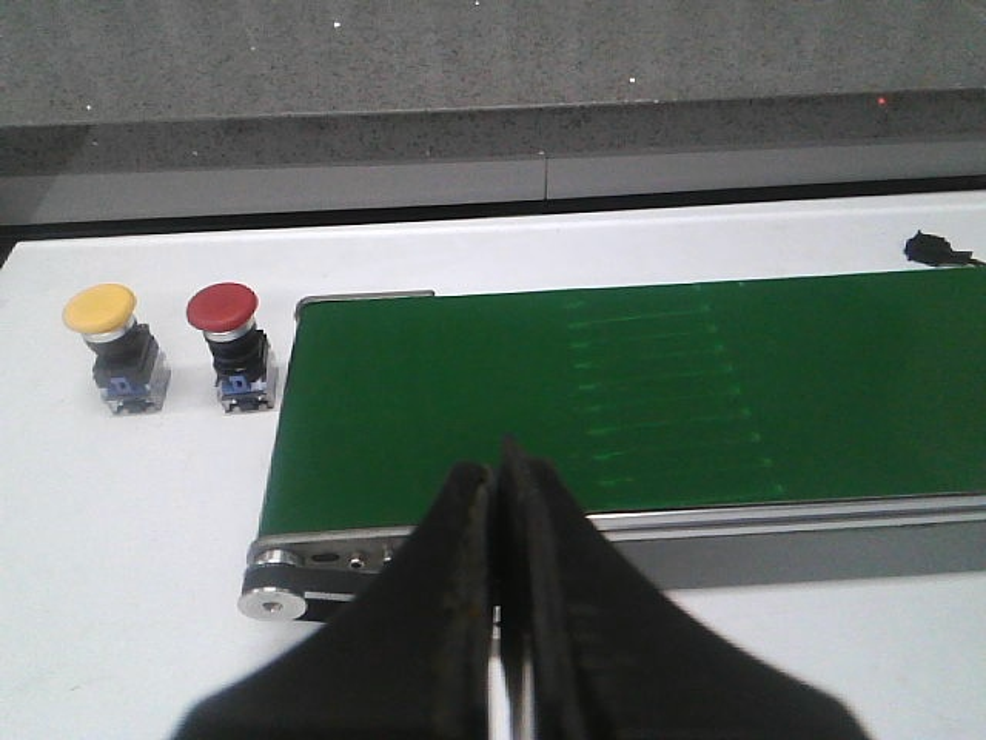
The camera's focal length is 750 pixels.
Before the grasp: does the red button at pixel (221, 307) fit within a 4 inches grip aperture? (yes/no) yes
